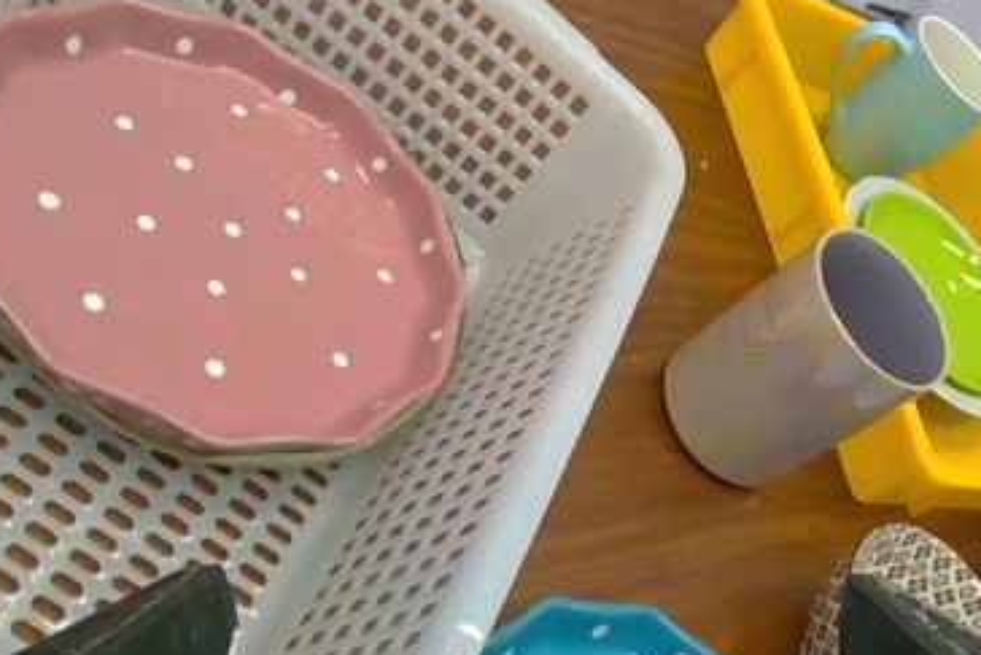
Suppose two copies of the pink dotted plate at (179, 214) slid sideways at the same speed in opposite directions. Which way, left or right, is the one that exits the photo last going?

Right

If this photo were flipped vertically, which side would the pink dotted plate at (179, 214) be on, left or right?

Left

